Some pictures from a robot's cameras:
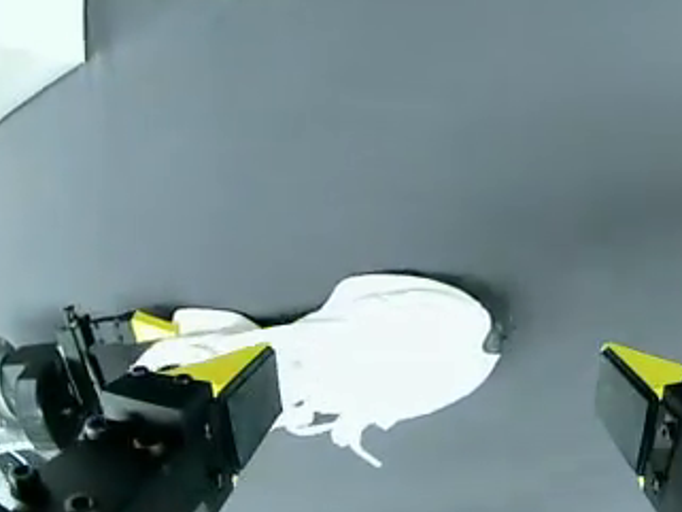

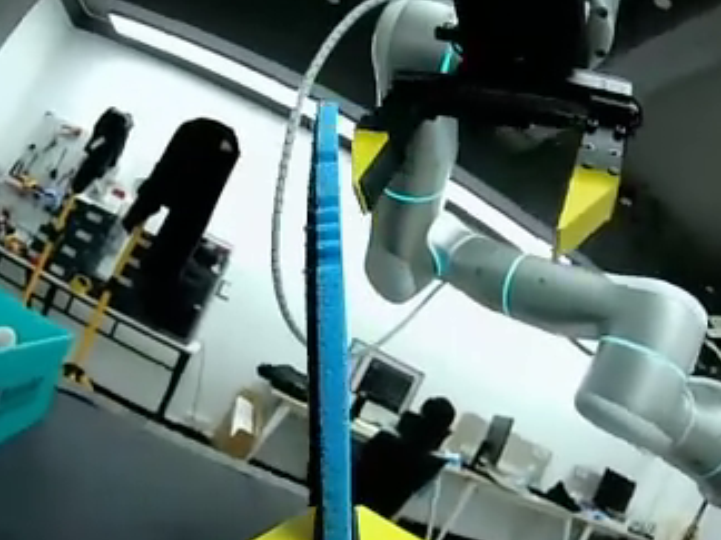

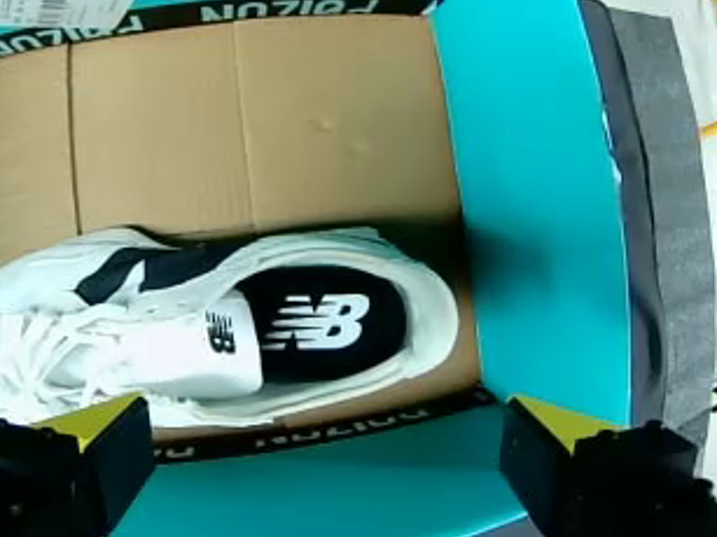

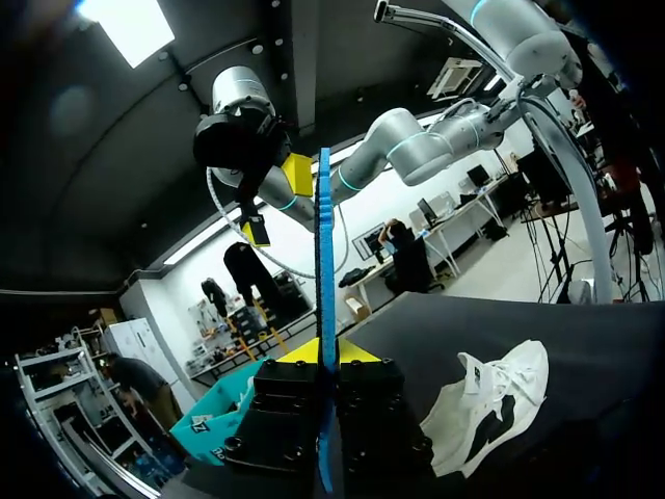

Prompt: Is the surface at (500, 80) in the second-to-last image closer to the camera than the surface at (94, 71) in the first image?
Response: Yes.

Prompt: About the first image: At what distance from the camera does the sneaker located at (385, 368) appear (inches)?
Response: 11

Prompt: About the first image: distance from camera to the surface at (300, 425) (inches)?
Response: 12

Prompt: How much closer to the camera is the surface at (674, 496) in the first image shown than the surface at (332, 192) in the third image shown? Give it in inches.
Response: 10

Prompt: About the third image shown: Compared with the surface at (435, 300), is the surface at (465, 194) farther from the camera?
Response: Yes.

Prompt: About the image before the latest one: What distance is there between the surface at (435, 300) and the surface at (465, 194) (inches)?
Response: 5

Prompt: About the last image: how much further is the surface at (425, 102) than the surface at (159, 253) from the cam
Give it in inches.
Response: 19

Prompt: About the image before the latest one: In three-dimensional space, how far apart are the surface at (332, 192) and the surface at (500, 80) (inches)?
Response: 5

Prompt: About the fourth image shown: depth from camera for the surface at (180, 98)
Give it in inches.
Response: 55

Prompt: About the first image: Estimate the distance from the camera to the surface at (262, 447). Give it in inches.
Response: 16

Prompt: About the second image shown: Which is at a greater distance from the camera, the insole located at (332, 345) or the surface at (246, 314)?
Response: surface at (246, 314)

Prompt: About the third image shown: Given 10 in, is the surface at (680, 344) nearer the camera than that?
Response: No.

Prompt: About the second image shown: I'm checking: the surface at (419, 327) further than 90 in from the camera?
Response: Yes.

